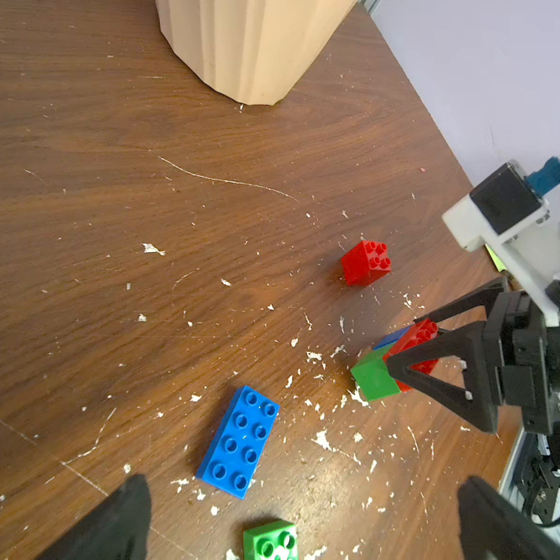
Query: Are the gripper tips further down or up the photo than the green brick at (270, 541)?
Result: Up
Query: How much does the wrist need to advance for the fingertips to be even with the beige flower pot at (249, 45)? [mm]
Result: Approximately 288 millimetres
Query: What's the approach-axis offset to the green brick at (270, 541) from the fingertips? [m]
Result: Approximately 0.053 metres
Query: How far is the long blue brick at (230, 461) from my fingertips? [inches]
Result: Approximately 5.2 inches
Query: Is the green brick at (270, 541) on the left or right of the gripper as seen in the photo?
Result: Left
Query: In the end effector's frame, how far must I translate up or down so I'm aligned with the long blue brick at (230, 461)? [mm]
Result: Down by 96 millimetres
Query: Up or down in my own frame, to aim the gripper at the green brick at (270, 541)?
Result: Down
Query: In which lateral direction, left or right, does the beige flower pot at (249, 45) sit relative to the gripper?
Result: Left
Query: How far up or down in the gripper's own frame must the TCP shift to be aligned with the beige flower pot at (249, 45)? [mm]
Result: Up by 151 millimetres
